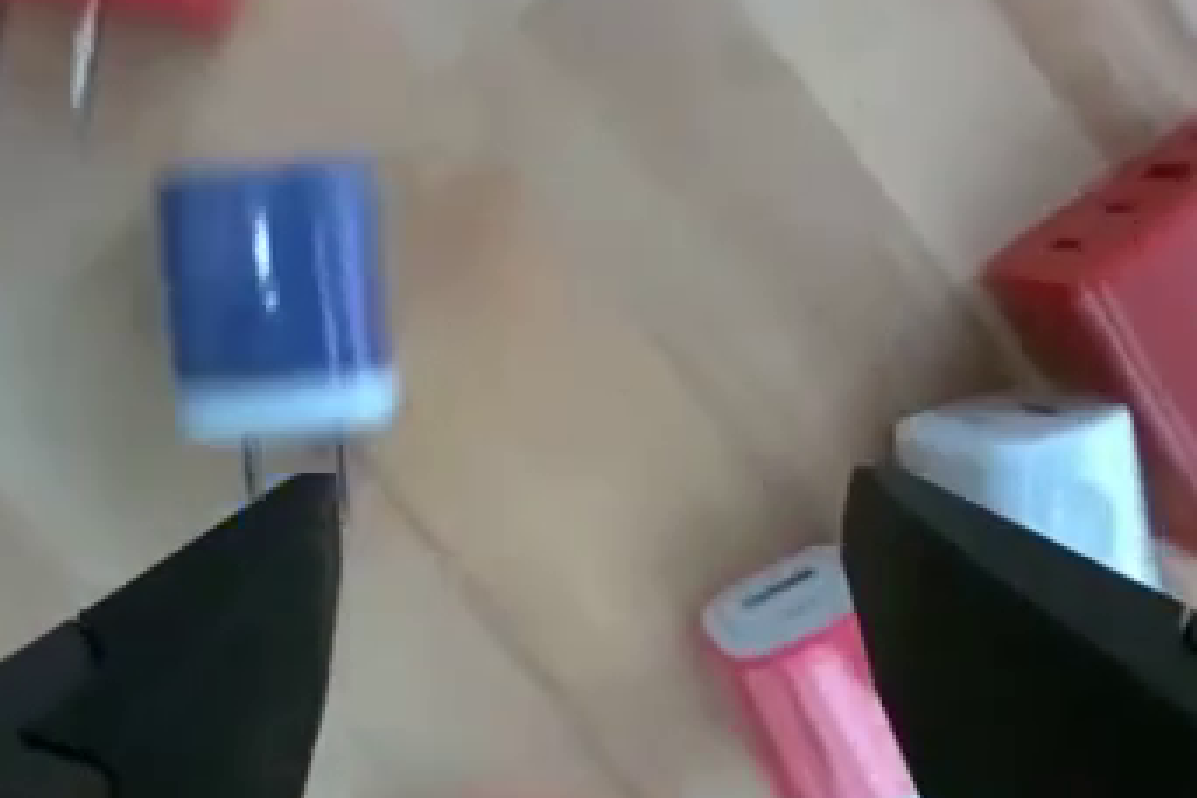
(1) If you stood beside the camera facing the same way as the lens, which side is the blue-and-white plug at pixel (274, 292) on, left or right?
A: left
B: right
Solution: A
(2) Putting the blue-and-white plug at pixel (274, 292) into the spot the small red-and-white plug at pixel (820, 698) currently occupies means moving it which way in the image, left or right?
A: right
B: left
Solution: A
